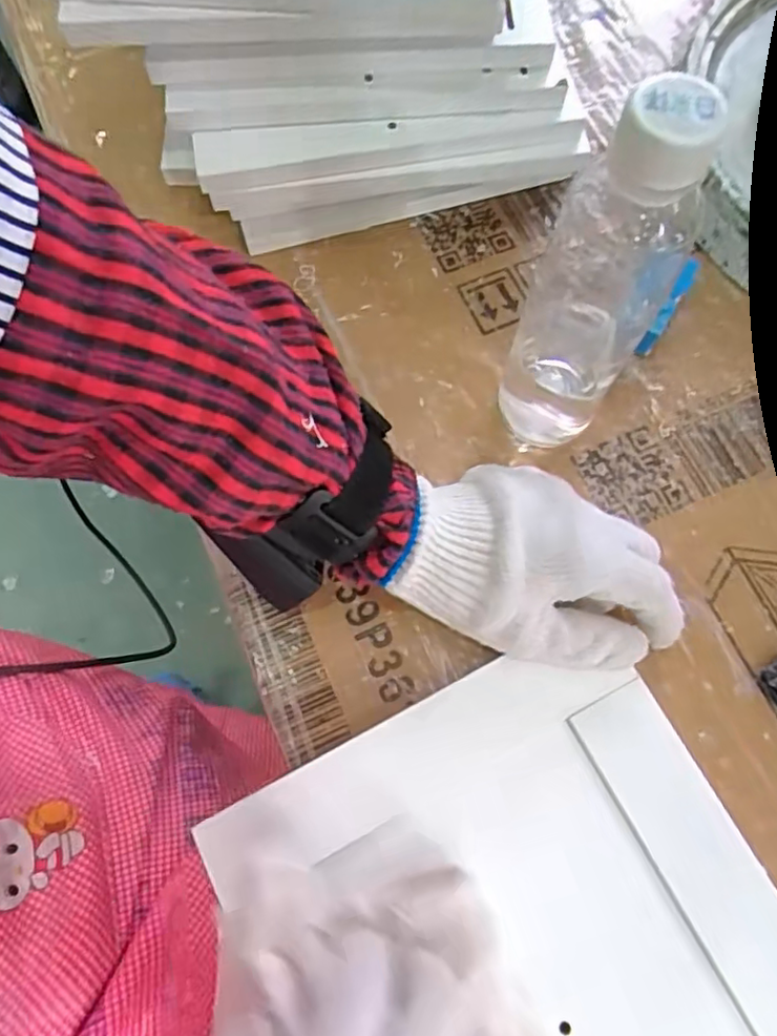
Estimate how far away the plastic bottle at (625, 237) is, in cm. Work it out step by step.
Edges: (691, 74), (535, 447)
Actual span ≈ 17.5 cm
Span in pixels = √((691 − 535)² + (447 − 74)²) = 404 px
Focal length ≈ 650 px
Distance from the camera = focal length × actual span ÷ span in pixels = 650 × 17.5 ÷ 404 = 28.2 cm
